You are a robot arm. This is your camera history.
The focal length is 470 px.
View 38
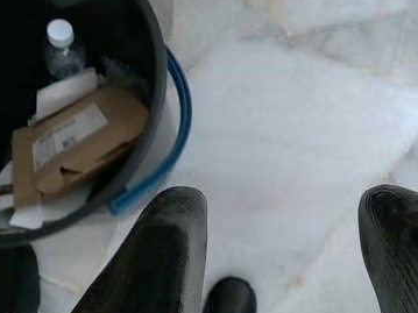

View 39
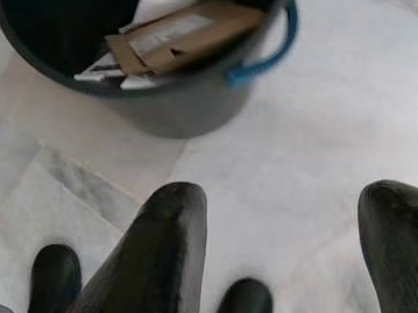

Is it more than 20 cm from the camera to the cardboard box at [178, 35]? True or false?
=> True.
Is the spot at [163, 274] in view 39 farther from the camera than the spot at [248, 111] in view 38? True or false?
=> False.
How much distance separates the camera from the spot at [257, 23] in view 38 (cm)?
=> Around 67.6 cm.
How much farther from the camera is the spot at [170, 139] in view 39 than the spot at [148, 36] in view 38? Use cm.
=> 26.4 cm.
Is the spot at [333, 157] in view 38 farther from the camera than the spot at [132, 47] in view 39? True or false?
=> True.
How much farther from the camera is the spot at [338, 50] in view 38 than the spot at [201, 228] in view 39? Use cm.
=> 57.4 cm.
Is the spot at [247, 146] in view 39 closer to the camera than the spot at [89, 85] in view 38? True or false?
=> False.
